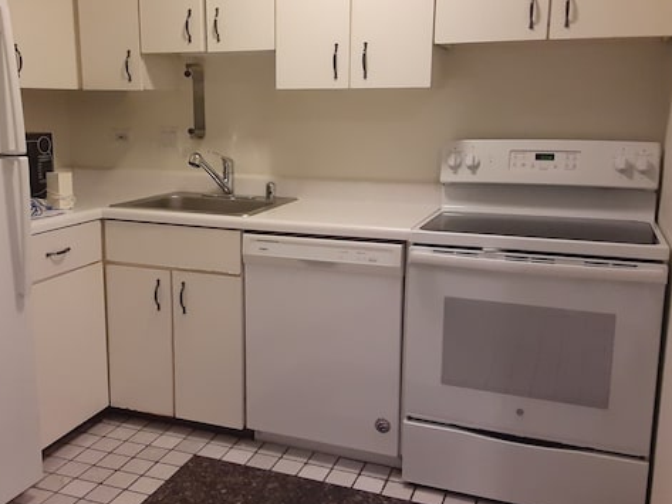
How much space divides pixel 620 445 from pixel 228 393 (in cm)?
141

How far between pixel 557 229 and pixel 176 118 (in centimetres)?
180

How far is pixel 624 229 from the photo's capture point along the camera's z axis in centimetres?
242

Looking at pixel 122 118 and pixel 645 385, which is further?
pixel 122 118

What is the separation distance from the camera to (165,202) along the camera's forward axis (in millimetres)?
3099

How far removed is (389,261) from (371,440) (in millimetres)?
679

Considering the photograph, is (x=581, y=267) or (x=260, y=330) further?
(x=260, y=330)

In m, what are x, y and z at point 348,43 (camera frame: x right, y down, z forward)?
(0.05, -0.78, 2.56)

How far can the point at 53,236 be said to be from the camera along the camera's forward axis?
8.10ft

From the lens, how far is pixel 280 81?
2663mm

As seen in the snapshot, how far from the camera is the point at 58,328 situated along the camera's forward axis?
2544 millimetres

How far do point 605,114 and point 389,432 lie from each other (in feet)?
4.66

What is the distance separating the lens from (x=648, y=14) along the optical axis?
2224mm

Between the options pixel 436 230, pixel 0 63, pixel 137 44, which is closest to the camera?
pixel 0 63

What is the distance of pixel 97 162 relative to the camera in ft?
11.1

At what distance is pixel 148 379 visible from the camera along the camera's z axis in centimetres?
282

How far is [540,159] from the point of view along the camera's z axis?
260cm

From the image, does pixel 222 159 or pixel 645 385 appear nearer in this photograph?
pixel 645 385

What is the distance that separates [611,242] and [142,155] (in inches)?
85.1

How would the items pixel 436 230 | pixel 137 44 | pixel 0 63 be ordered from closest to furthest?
pixel 0 63
pixel 436 230
pixel 137 44

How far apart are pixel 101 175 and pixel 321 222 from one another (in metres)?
1.45

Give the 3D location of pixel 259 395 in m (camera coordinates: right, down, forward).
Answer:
(-0.30, 0.56, 2.67)

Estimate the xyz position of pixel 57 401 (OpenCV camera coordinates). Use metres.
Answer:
(-1.06, 0.57, 2.56)
